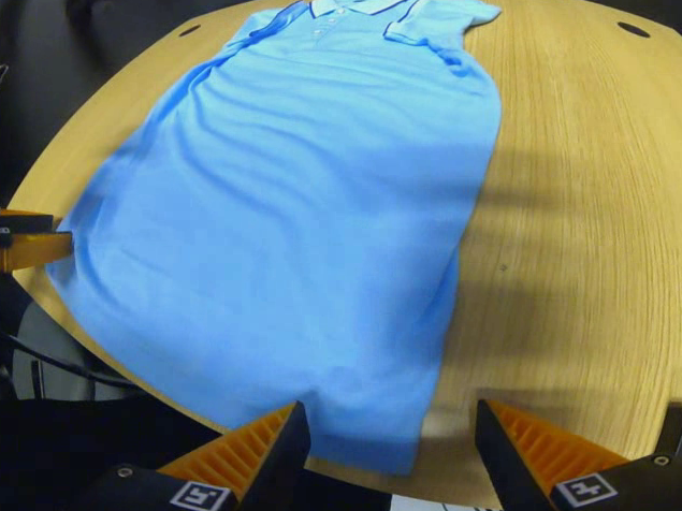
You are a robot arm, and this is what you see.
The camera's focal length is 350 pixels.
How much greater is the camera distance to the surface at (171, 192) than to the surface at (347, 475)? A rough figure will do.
10 cm
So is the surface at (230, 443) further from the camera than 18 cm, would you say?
No
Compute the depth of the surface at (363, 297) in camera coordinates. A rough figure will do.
16 cm
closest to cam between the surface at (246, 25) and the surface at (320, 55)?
The surface at (320, 55)
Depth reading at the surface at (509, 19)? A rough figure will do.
28 cm
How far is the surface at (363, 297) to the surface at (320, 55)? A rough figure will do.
27 cm
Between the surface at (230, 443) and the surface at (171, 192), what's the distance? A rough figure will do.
19 cm
